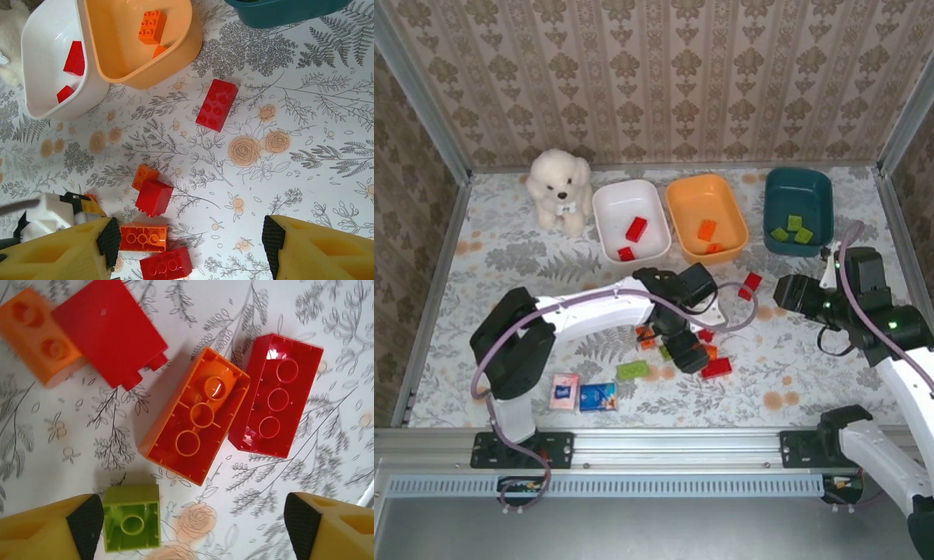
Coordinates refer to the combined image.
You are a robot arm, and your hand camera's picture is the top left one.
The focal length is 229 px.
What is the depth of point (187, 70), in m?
0.347
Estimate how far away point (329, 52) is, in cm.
26.3
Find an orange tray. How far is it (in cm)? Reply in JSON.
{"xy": [140, 78], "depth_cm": 32.2}
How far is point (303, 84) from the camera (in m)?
0.270
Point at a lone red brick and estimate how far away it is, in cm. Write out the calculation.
Pixel: (216, 104)
Edges: (207, 127), (227, 82)
Size in pixels = sqrt((227 - 207)^2 + (127 - 82)^2) = 49 px
Real size ≈ 6.3 cm
Distance = focal length * real size / size in pixels = 229 * 6.3 / 49 = 29.4 cm
